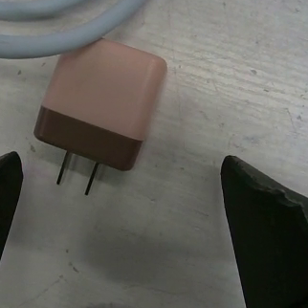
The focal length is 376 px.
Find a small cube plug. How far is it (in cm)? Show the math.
Pixel: (102, 116)
Opposite edges: (44, 97), (147, 134)
Apparent size = √((147 − 44)² + (134 − 97)²) = 109 px
Physical size ≈ 4.2 cm
Depth = focal length × physical size ÷ apparent size = 376 × 4.2 ÷ 109 = 14.5 cm
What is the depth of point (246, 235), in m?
0.119
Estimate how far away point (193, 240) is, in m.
0.162
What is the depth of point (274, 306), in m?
0.095
